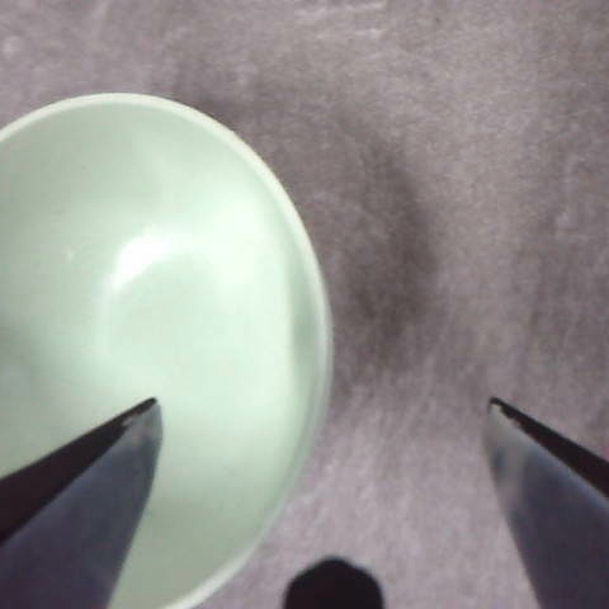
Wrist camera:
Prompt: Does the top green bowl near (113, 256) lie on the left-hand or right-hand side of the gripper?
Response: Left

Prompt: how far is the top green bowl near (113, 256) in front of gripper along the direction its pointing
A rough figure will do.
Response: 3 in

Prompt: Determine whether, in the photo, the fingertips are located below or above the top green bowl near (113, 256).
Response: Below

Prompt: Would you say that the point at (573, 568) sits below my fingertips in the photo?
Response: Yes

